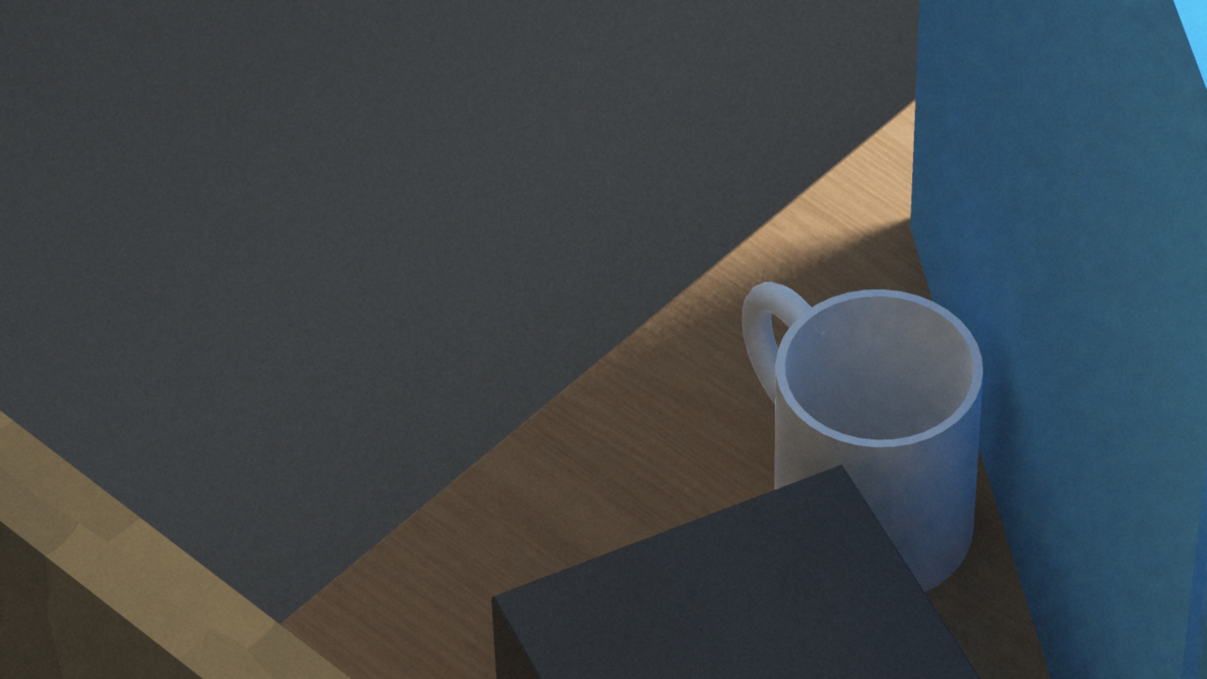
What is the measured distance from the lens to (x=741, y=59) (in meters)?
2.634

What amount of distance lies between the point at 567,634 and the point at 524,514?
150mm

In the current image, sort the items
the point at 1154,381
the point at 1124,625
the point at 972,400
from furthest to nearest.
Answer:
the point at 972,400, the point at 1124,625, the point at 1154,381

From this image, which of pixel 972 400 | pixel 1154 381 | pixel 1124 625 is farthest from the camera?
pixel 972 400

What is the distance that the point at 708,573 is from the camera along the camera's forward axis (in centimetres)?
149.7

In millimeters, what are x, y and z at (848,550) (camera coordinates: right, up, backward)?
(76, -65, -1502)

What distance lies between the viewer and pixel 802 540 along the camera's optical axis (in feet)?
4.938

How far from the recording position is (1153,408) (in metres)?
1.366

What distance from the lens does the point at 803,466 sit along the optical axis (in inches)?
61.65

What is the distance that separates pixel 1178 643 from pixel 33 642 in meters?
0.449

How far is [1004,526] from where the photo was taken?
1619 mm

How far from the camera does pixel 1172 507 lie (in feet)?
4.466

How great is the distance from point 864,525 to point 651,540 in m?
0.066

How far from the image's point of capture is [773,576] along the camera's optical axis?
1496 millimetres

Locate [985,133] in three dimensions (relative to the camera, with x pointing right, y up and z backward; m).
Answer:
(0.121, 0.065, -1.545)

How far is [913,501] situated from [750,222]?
998 millimetres

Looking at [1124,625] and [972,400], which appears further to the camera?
[972,400]

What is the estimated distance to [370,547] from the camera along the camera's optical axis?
95.29 inches

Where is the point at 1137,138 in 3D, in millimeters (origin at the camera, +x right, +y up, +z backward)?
(146, 55, -1332)

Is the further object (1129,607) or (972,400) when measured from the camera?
(972,400)

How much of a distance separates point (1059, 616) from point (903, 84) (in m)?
1.093

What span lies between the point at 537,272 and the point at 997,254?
99.3cm
